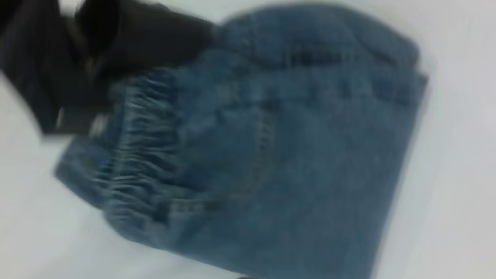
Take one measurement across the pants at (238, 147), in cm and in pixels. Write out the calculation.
Physical span ≈ 21.8 cm
Opposite edges: (201, 261), (287, 4)
Apparent span = √((287 - 201)² + (261 - 4)²) = 271 px
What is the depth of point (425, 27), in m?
0.43
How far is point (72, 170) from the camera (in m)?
0.50
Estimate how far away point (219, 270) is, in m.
0.45
